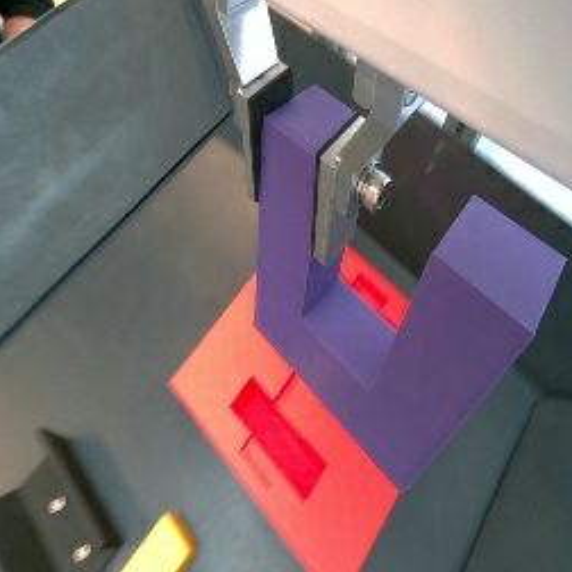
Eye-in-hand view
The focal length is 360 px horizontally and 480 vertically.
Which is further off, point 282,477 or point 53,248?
Point 53,248

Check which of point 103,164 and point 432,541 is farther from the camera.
Point 103,164

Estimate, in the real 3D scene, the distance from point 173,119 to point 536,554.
Around 596 mm

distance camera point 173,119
Around 544 mm

